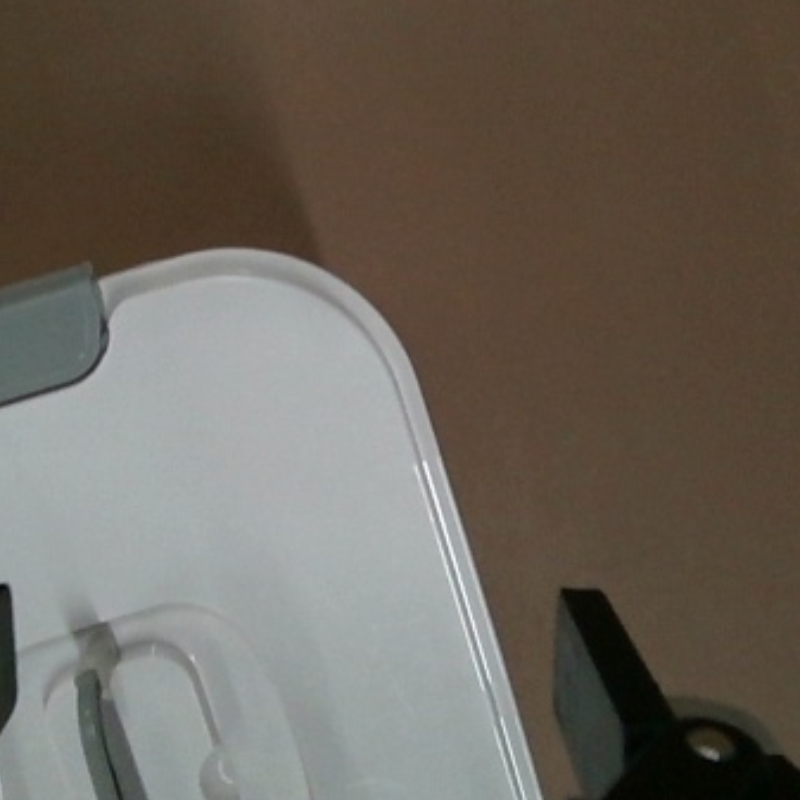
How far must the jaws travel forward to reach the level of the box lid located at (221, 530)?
approximately 117 millimetres

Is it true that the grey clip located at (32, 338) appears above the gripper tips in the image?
yes

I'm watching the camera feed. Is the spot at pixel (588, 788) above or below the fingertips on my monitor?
below

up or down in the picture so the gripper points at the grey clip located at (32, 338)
up

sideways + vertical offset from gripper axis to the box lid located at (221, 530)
left 27 millimetres, down 22 millimetres

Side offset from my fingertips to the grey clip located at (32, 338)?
left 81 millimetres

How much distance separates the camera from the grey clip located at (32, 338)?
approximately 270 millimetres

